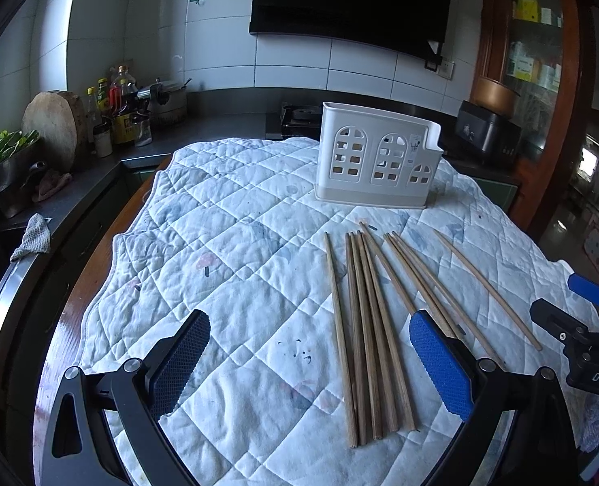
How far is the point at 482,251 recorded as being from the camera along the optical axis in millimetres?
315

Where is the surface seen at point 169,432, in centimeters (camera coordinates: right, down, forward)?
(-9.8, 13.9, 12.6)

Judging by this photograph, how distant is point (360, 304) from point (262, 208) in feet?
0.658

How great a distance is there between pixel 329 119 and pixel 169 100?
792mm

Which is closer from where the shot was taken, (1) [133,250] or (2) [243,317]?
(2) [243,317]

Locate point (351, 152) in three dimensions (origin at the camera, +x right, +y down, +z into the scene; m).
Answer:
(0.072, -0.126, 0.328)

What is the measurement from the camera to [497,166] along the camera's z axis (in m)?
0.810

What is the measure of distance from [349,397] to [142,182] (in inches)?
29.61

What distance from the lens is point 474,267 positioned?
27.7 centimetres

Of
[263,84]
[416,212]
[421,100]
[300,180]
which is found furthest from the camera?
[421,100]

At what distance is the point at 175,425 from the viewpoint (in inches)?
5.16

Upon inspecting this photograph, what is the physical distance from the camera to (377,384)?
166mm

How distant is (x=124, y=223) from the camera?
32.3cm

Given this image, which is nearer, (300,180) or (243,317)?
(243,317)

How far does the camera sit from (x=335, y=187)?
0.366m

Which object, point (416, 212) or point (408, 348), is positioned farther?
point (416, 212)

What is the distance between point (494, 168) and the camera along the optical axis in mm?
793

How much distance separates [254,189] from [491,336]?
39.5cm

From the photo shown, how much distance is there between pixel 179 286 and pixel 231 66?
3.468ft

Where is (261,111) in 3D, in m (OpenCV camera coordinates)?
(-0.175, -0.594, 1.010)

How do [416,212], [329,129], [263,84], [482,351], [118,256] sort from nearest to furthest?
[482,351], [118,256], [329,129], [416,212], [263,84]

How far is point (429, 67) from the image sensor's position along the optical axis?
0.913 metres

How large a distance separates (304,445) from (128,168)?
30.61 inches
